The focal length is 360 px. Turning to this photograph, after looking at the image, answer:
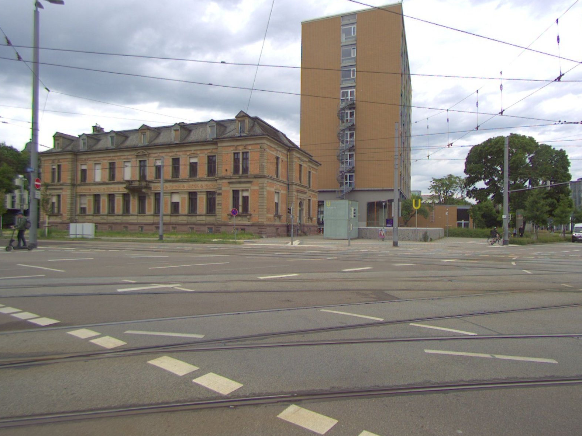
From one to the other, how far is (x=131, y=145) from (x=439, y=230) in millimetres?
42454

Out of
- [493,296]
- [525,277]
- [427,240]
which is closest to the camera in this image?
[493,296]

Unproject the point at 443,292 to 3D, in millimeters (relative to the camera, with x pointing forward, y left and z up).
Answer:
(8038, -3371, -1580)

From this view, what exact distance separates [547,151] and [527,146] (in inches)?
250

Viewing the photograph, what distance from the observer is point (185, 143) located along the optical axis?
145ft

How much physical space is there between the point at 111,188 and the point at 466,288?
4908 cm

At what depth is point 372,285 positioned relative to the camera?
8.70 metres

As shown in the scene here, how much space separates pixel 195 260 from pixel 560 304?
34.5 feet

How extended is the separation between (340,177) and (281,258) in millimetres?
50426

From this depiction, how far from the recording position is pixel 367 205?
222ft

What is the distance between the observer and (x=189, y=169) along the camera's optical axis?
44.7m

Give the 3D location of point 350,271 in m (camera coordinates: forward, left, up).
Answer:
(11.20, -1.84, -1.59)

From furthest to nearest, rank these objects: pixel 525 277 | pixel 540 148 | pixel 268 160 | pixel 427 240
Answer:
pixel 540 148, pixel 268 160, pixel 427 240, pixel 525 277

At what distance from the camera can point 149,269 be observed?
1109 centimetres

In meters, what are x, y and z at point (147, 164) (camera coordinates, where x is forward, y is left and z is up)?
(46.48, 18.36, 6.49)

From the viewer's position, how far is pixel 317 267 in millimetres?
12057

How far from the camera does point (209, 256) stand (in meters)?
14.4

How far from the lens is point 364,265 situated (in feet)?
41.3

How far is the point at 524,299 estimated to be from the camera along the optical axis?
288 inches

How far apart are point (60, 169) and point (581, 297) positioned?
58.2 meters

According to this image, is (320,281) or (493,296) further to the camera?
(320,281)

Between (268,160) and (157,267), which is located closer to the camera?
(157,267)

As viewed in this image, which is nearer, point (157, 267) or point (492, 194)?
point (157, 267)
